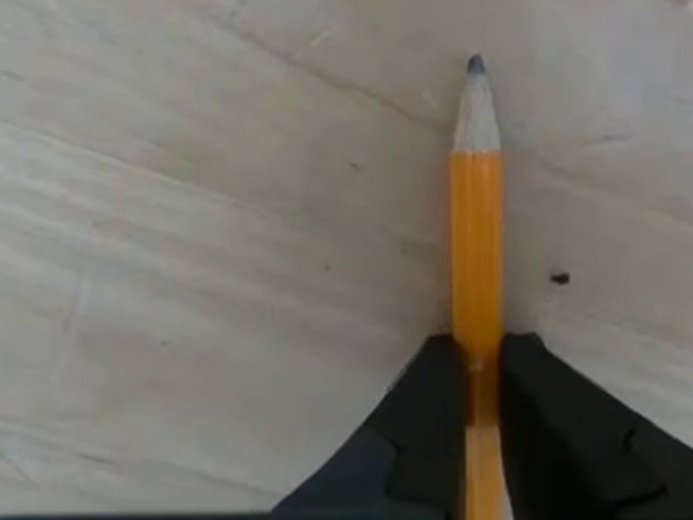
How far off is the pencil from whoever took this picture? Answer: 92 mm
